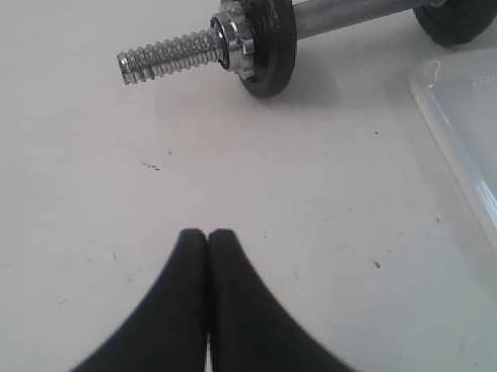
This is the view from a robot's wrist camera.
how far up or down should you move the gripper, in its own frame, to line up on the chrome collar nut at (234, 38), in cm? Up by 1.5 cm.
In the direction the gripper is pointing, how far off is the chrome collar nut at (234, 38), in cm? 22.6 cm.
how far from the bar at (354, 3) are the gripper tips right now
[cm] 28.0 cm.
Please find the distance between the tray at (486, 145) and the gripper's fingertips. [cm] 25.2 cm.
